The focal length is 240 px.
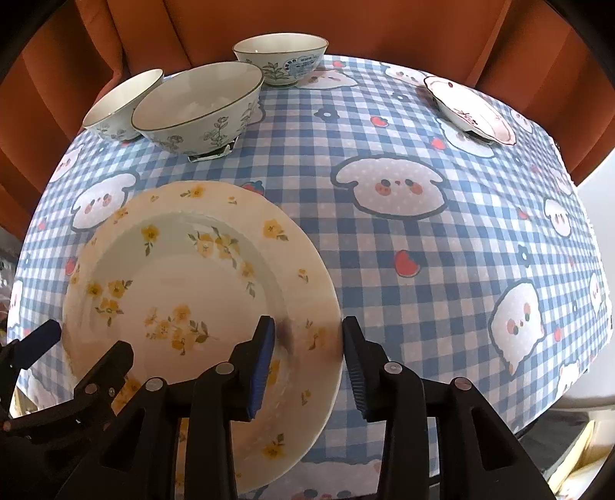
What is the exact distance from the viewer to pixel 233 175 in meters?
0.198

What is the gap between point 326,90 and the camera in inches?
10.28

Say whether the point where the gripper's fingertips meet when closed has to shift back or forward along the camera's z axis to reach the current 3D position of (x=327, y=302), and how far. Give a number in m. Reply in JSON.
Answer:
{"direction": "back", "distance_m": 0.020}

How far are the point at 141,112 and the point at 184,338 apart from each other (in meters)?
0.203

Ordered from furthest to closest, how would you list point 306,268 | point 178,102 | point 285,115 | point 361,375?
point 285,115
point 178,102
point 306,268
point 361,375

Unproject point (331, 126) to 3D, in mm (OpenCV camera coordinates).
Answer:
(28, -151, 229)

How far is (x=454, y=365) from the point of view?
5.75 inches

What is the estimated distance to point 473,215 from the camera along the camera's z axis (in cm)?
19.7

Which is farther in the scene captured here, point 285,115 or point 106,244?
point 285,115

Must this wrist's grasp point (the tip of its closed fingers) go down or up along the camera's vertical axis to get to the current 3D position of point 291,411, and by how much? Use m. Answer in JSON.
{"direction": "down", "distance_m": 0.028}

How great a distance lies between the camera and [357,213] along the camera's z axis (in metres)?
0.188

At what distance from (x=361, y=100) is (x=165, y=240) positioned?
288mm

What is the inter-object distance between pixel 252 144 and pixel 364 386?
230mm

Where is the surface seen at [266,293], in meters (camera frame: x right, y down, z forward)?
(-0.021, 0.016, 0.124)

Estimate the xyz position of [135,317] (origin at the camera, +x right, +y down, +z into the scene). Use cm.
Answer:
(-11.8, 3.7, 13.0)

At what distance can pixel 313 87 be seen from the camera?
0.265m

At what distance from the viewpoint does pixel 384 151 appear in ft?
0.717

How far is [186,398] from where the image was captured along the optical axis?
6.1 centimetres

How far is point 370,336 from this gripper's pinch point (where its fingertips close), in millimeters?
52

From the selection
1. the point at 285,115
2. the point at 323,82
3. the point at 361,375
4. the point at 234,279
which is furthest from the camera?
the point at 323,82

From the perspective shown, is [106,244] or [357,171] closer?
[106,244]

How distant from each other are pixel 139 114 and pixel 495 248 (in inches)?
14.49

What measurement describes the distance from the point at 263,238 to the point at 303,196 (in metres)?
0.082

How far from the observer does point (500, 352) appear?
148mm

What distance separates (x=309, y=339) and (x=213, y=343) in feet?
0.201

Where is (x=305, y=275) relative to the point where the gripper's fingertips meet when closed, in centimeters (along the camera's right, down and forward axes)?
(-0.1, -3.1, -1.4)

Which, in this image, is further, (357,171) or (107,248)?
(357,171)
